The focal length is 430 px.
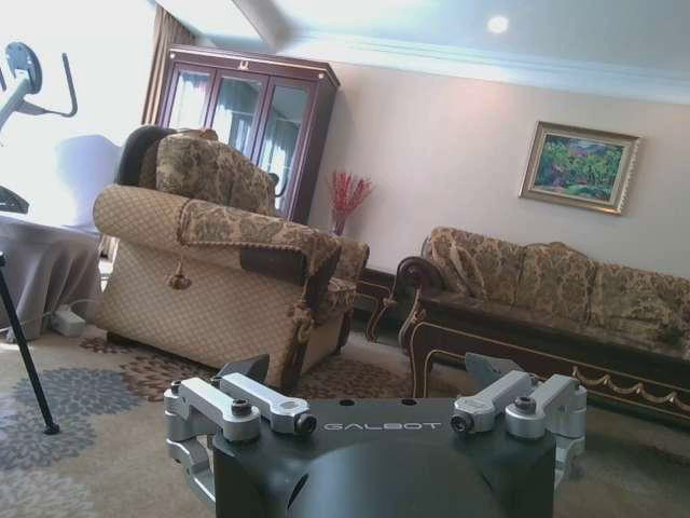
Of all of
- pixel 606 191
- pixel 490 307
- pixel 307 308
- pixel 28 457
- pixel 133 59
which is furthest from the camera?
pixel 133 59

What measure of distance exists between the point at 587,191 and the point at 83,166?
3546mm

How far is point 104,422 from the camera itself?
1185 mm

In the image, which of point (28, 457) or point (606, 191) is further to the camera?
point (606, 191)

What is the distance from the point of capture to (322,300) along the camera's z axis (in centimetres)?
180.5

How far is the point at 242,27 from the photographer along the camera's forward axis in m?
3.753

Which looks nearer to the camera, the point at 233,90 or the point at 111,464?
the point at 111,464

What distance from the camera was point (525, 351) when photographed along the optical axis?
5.286ft

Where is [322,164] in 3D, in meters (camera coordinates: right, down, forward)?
(-0.218, -0.936, 3.979)

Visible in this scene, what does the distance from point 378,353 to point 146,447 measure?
178.1cm

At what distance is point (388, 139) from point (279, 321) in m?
2.677

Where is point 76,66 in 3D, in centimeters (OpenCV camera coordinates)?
(-202.7, -148.8, 316.0)

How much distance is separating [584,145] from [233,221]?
316.5cm

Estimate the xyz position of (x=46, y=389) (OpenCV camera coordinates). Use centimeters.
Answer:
(-92.1, 38.3, 129.6)

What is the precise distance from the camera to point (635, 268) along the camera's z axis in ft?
11.083

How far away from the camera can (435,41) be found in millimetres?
3676

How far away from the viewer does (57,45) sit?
3029 mm

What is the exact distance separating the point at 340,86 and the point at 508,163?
1.681 m

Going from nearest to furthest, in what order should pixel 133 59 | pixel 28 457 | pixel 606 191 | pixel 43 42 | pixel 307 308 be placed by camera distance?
1. pixel 28 457
2. pixel 307 308
3. pixel 43 42
4. pixel 606 191
5. pixel 133 59

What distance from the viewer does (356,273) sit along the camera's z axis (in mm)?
2349

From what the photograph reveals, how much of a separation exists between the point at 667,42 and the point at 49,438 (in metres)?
4.086

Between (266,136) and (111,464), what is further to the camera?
(266,136)

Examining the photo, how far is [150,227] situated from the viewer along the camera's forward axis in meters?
1.592
